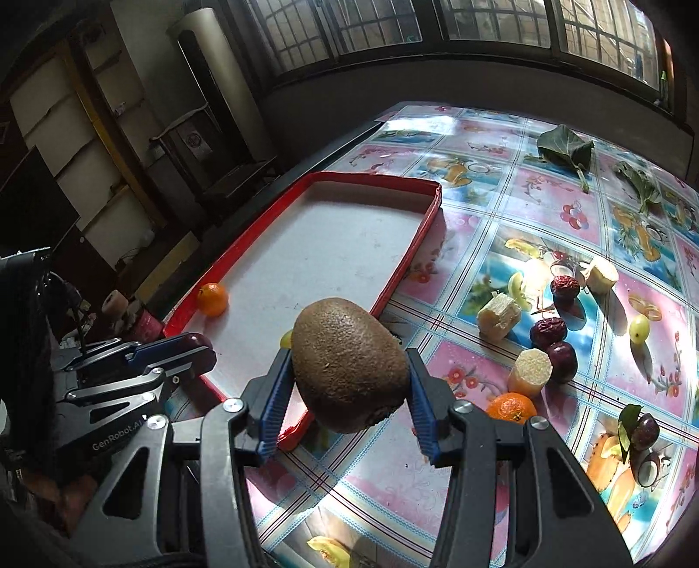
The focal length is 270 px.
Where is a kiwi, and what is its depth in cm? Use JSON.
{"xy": [350, 367], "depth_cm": 9.4}
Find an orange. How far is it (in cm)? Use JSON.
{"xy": [513, 407], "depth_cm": 12.0}
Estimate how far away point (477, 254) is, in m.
0.233
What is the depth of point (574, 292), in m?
0.163
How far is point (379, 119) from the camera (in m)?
0.534
